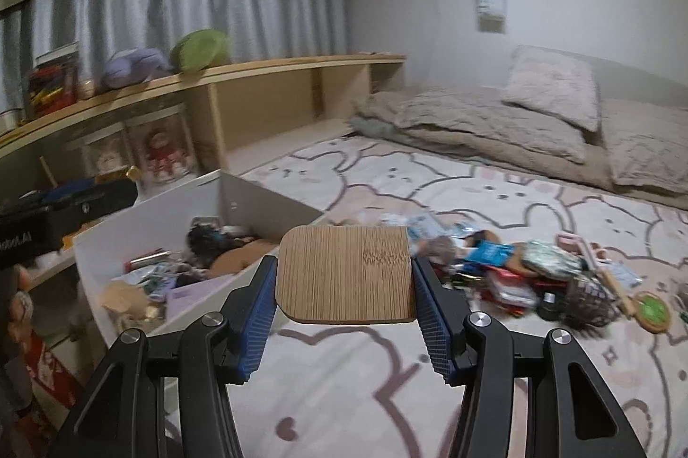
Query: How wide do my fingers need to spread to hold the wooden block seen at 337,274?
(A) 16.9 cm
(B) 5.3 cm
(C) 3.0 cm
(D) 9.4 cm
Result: (B)
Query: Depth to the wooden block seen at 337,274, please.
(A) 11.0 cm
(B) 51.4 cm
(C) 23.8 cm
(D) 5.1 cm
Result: (A)
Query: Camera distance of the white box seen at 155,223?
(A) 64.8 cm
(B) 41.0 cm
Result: (B)
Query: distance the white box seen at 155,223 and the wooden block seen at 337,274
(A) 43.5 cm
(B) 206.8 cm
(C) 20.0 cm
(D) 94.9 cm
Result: (A)
